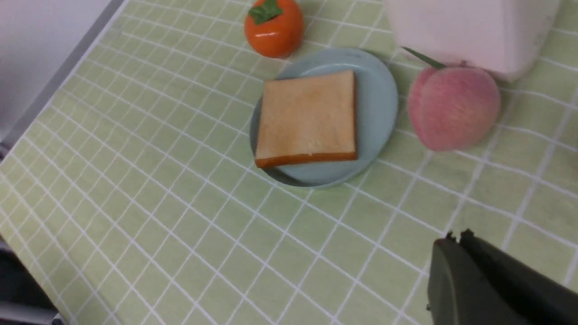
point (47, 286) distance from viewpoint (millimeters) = 581
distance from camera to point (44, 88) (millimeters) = 944
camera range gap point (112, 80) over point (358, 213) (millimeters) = 354
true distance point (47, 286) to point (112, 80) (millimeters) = 388
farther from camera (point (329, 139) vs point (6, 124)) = point (6, 124)
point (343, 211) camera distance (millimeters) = 431
